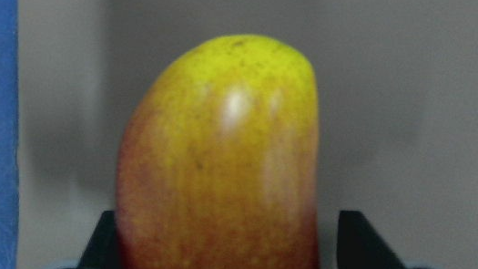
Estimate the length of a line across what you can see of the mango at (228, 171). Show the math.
Real span ≈ 6.2 cm
Opposite edges: (117, 171), (315, 171)
Apparent span = 315 - 117 = 198 px
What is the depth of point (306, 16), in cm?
16.1
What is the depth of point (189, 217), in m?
0.12
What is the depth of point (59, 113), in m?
0.17
